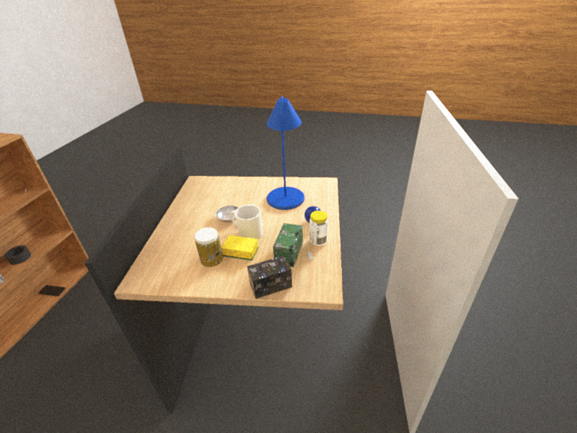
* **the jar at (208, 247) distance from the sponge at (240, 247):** 11.2 centimeters.
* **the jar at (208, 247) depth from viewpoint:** 104.6 centimeters.
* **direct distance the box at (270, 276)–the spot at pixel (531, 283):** 183.5 centimeters.
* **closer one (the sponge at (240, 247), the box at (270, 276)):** The box.
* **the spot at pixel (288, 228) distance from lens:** 112.3 centimeters.
